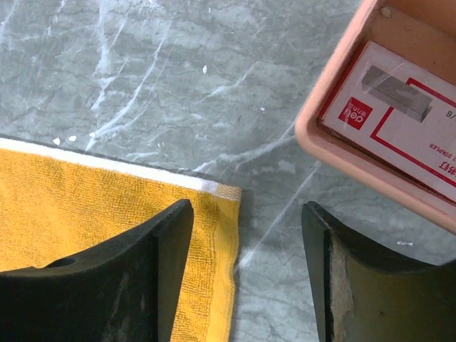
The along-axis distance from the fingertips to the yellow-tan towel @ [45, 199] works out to 0.8 inches.
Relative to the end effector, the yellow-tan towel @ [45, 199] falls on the left.
